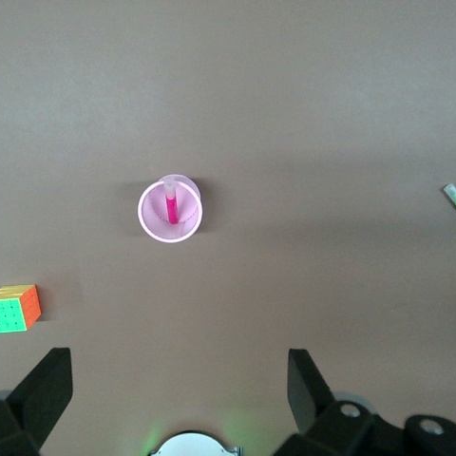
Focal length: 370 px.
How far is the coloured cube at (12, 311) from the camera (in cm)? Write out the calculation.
Actual size: about 7.6 cm
Endpoints: (10, 286), (14, 331)
Size in pixels = sqrt((14 - 10)^2 + (331 - 286)^2) = 45 px
Depth = focal length * actual size / size in pixels = 370 * 7.6 / 45 = 62.5 cm
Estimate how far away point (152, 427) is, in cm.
72.7
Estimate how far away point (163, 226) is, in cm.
58.2
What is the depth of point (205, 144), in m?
0.586
